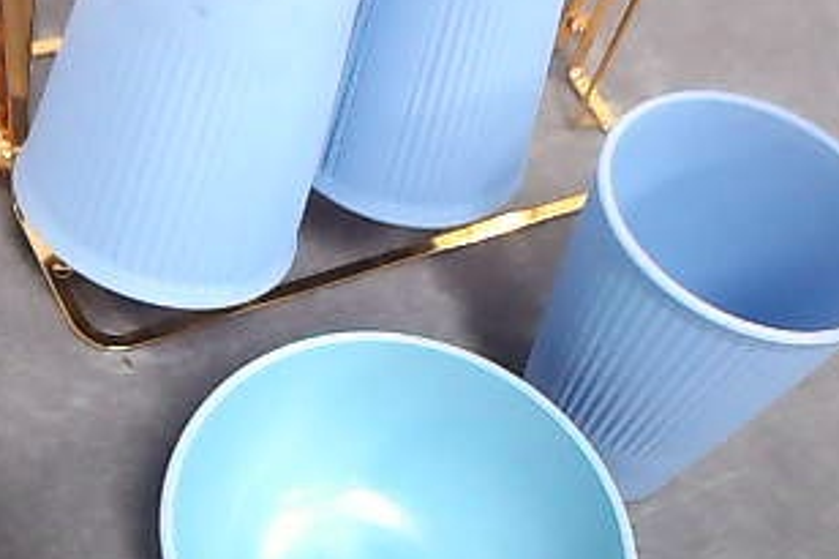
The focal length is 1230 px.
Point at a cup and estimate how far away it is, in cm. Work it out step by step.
Pixel: (181, 126)
Endpoints: (75, 7), (336, 94)
Size in the image = sqrt((336 - 75)^2 + (94 - 7)^2) = 275 px
Physical size: about 6.7 cm
Distance from the camera = focal length * physical size / size in the image = 1230 * 6.7 / 275 = 30.0 cm
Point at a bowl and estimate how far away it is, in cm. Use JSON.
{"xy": [399, 541], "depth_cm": 35.5}
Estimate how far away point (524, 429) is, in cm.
33.7
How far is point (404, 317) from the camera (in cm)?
41.2
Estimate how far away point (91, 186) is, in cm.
32.0
